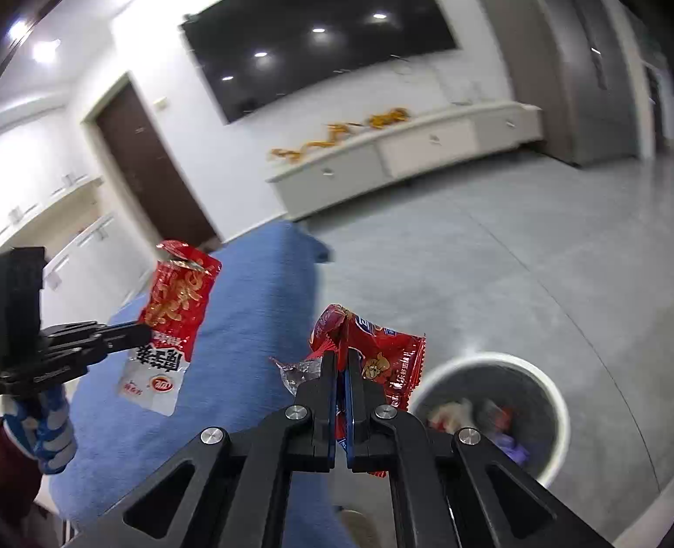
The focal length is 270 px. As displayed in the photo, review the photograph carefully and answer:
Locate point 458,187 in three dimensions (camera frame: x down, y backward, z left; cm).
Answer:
(-49.5, -135.6, -67.7)

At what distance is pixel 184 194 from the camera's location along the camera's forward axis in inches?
87.70

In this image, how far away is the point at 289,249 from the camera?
1.384 feet

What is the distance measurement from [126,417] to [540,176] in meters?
1.865

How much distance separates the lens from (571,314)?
539 millimetres

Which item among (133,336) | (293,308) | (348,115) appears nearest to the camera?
(133,336)

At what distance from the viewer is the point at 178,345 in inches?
7.01

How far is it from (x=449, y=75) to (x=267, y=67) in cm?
112.7

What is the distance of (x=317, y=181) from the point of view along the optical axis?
141.0 centimetres

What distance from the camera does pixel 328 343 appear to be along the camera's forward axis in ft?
0.418

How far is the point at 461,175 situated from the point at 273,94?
122.6cm

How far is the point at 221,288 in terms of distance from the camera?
0.386 meters

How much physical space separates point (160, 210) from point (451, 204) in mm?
2615

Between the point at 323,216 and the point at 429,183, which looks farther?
the point at 323,216

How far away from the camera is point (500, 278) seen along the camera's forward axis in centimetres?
76.6

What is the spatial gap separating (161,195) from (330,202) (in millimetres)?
1891

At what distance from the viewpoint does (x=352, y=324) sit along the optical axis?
0.413ft

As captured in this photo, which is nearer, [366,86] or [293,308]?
[293,308]

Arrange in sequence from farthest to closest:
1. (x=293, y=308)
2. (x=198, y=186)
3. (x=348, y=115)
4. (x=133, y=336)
(x=198, y=186)
(x=348, y=115)
(x=293, y=308)
(x=133, y=336)

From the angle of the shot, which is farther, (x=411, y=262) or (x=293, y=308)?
(x=411, y=262)

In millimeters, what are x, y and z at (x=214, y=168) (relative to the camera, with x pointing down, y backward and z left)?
(-721, -1586, 817)

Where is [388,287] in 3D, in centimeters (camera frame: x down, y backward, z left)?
(4.7, -96.3, -18.6)

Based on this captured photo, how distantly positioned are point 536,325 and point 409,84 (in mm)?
1536
